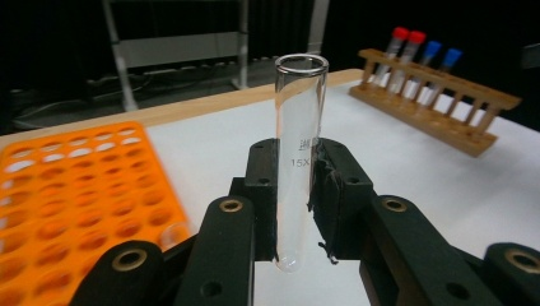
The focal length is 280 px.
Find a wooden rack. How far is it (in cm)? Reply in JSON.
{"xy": [465, 135], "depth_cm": 41.6}
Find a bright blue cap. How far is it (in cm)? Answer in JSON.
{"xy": [455, 54], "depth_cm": 39.0}
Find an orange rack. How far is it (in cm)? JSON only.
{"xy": [88, 198], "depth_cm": 21.6}
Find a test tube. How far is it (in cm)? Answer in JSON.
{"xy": [301, 68], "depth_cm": 6.8}
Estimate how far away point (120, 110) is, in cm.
165.1
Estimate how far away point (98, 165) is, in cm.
24.8
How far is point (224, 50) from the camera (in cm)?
181.4
